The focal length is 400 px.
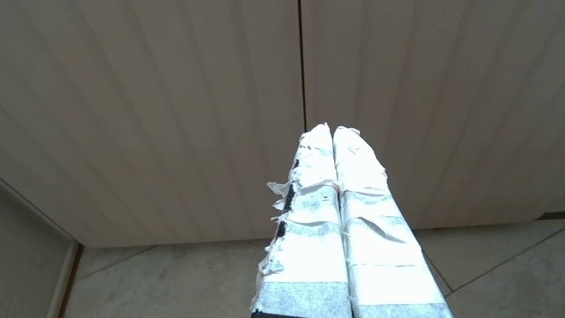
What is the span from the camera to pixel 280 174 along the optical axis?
1.855 ft

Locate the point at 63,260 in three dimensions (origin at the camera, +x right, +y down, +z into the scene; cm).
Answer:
(-41.1, 19.3, 76.6)

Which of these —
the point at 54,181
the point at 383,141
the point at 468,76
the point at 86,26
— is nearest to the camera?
the point at 86,26

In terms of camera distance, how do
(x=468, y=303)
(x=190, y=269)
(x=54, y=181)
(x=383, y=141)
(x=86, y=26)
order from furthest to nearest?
1. (x=190, y=269)
2. (x=468, y=303)
3. (x=54, y=181)
4. (x=383, y=141)
5. (x=86, y=26)

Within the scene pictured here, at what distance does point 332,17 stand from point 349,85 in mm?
87

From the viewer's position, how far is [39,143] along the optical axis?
49.6 cm

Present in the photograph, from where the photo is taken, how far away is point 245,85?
420mm

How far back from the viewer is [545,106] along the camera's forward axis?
18.20 inches

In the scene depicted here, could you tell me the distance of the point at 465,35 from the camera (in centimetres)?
37.5

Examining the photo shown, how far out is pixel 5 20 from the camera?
35.7cm

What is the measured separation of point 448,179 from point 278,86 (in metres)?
0.327

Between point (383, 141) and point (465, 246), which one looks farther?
point (465, 246)

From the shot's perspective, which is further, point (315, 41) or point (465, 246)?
point (465, 246)

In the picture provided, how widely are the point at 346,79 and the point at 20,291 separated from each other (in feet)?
2.036

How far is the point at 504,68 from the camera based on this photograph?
1.347 ft

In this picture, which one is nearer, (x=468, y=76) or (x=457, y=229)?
(x=468, y=76)

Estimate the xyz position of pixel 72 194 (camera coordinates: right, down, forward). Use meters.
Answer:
(-0.305, 0.053, 0.595)

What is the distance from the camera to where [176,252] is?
2.623 feet

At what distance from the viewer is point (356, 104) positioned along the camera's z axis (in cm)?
45.0

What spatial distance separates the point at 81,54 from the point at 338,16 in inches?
9.51

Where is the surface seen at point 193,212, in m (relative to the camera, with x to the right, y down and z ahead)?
(-0.141, 0.086, 0.650)

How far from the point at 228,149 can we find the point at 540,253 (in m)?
0.635

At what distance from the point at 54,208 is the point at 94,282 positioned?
21.3cm
